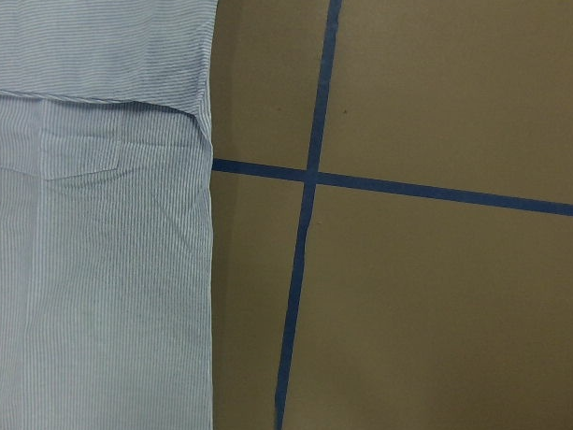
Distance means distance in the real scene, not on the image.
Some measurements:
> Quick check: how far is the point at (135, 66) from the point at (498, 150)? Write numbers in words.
thirty centimetres
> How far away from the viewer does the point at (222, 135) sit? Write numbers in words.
thirty-five centimetres
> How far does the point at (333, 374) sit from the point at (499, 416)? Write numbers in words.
fifteen centimetres
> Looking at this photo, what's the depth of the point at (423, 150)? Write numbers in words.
thirty-six centimetres
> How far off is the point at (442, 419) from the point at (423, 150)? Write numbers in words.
twenty-three centimetres
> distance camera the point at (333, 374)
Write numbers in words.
thirty-seven centimetres
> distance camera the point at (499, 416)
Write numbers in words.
thirty-eight centimetres
